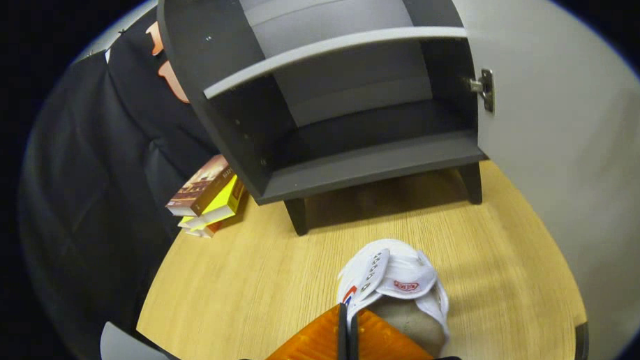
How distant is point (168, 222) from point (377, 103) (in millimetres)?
918

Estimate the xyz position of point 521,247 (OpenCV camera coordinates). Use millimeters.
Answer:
(287, 98, 220)

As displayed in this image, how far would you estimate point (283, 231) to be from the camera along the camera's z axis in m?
0.438

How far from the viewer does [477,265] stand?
0.768 ft

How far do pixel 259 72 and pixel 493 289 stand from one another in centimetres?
42.7

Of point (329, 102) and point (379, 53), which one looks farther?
point (329, 102)

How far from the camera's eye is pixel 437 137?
32.1 cm

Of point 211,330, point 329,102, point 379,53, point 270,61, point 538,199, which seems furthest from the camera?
point 329,102

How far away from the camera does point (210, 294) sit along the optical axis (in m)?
0.364

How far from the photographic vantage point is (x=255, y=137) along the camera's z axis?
370mm

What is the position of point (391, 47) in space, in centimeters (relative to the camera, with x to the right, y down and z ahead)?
(14.1, -35.1, 41.2)

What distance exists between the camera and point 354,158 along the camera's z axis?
34.8cm

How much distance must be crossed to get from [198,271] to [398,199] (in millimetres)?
470

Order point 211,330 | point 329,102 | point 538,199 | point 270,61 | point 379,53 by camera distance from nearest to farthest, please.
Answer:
1. point 538,199
2. point 270,61
3. point 211,330
4. point 379,53
5. point 329,102

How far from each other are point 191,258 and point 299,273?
0.331 metres

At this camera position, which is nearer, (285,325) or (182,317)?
(285,325)

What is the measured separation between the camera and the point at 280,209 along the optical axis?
499 mm

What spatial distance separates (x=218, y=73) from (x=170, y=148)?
2.275 feet

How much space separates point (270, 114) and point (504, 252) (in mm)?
494

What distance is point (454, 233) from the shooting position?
29.2cm

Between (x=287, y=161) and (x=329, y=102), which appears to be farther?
(x=329, y=102)

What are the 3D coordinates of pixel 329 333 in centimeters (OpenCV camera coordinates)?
(0.2, 9.1, 9.4)

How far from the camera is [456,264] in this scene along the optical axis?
0.251 m
